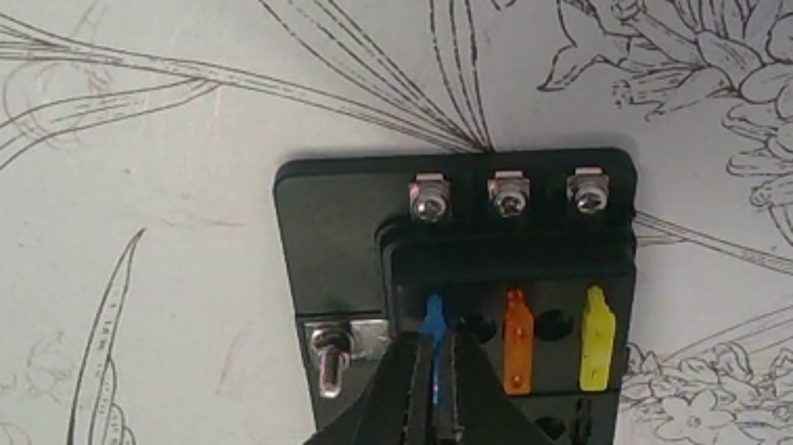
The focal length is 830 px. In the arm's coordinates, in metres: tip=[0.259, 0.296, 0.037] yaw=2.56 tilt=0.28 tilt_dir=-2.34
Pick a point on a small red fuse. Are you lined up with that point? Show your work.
Small red fuse: pixel (517, 324)
Going straight down, the gripper lands at: (411, 302)
Error right in the picture ≈ 0.021 m
Error up in the picture ≈ -0.004 m
Picture right, in the arm's axes = (cos(yaw), sin(yaw)) = (cos(2.56), sin(2.56)) = (-0.836, 0.549)
Picture up, in the arm's axes = (-sin(yaw), cos(yaw)) = (-0.549, -0.836)
Move = error right * picture right + error up * picture up = 0.021 * (-0.836, 0.549) + (-0.004) * (-0.549, -0.836) = (-0.015, 0.015) m
Goal = tip + move = (0.259, 0.296) + (-0.015, 0.015) = (0.244, 0.311) m
Distance to move = sqrt((-0.015)^2 + 0.015^2) = 0.021 m
Lined up (within 0.02 m)? 0.021 >= 0.02, so no
